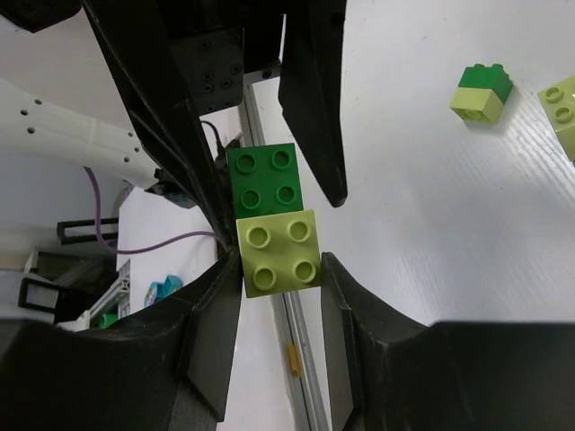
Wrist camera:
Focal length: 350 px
To find the lego near (278, 242) in the image after spotting the dark green brick near (478, 76), should I look right or left?
left
If the photo were rotated 180 degrees, would the dark green brick near (478, 76) be to the right or left of the lego near (278, 242)?
left
If a sensor reports each object's distance from the lens in meters, which reading would be higher, the lego near (278, 242) or the lime brick near (472, 103)?
the lime brick
